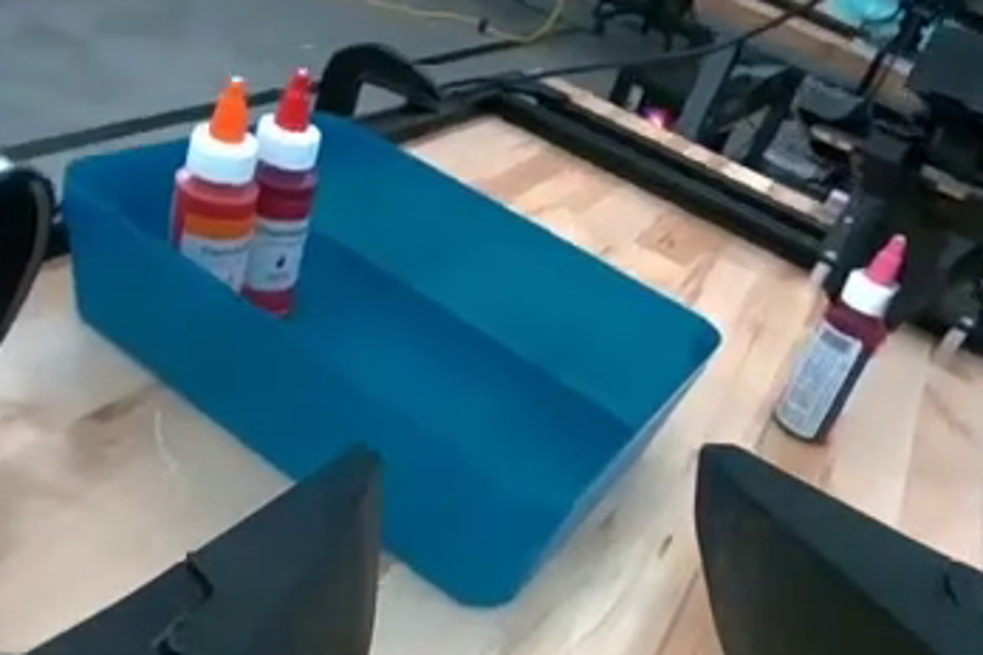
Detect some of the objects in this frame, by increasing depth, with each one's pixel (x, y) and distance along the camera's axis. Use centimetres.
red glue bottle: [216, 201], 37.2 cm
red glue bottle: [286, 139], 39.3 cm
teal plastic bin: [501, 374], 47.3 cm
red glue bottle: [829, 365], 48.8 cm

